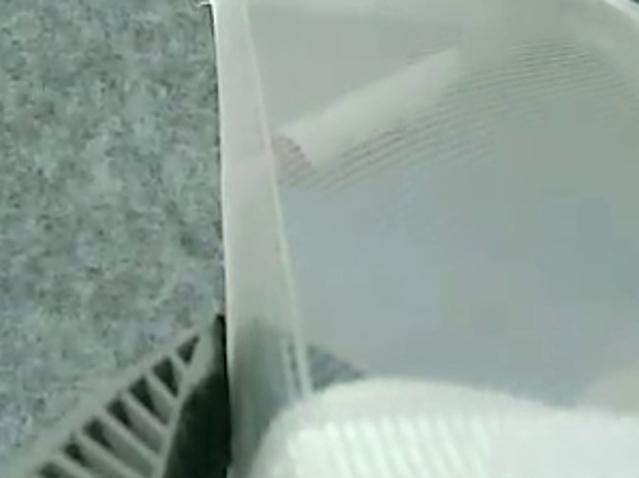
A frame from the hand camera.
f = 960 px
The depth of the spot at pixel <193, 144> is 279 millimeters.
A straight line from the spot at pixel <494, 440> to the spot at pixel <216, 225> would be 188 millimeters long.
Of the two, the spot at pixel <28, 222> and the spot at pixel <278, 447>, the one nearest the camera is the spot at pixel <278, 447>.
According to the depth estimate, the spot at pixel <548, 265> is 256 millimeters from the camera.
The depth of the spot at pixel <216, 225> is 278 millimeters.
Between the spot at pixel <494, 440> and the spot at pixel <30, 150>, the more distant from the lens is the spot at pixel <30, 150>.
